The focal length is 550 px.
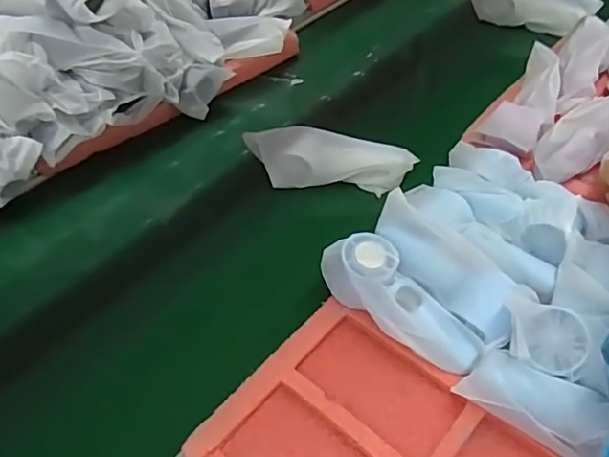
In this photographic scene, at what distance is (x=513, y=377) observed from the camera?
0.439 meters

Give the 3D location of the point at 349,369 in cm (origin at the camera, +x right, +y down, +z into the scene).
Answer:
(4.3, 12.9, 50.1)

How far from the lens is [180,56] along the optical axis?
2.528ft

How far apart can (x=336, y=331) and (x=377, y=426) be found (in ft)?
0.316

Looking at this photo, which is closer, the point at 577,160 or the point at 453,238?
the point at 453,238

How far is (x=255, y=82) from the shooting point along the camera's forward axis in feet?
2.798

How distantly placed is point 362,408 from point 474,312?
0.129 meters

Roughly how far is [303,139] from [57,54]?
0.319 metres

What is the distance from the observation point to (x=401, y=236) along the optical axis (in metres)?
0.532

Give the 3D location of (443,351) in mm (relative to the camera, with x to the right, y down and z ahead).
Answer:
(123, 107, 476)

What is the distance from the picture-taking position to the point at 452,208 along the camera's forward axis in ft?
1.829

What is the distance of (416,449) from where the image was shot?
17.62 inches

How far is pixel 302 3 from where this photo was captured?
0.951 metres

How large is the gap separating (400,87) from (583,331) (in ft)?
3.021

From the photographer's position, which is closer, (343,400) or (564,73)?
(343,400)

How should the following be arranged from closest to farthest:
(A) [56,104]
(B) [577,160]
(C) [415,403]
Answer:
(C) [415,403] < (B) [577,160] < (A) [56,104]

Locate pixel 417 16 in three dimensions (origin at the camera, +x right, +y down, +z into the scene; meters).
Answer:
(0.224, -0.411, 1.063)

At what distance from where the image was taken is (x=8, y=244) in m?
0.739

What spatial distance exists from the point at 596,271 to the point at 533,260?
57 mm

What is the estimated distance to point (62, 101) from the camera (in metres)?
0.699

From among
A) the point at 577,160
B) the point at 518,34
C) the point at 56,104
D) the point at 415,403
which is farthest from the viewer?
the point at 518,34

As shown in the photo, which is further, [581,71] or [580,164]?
[581,71]

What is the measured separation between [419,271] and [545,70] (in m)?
0.350
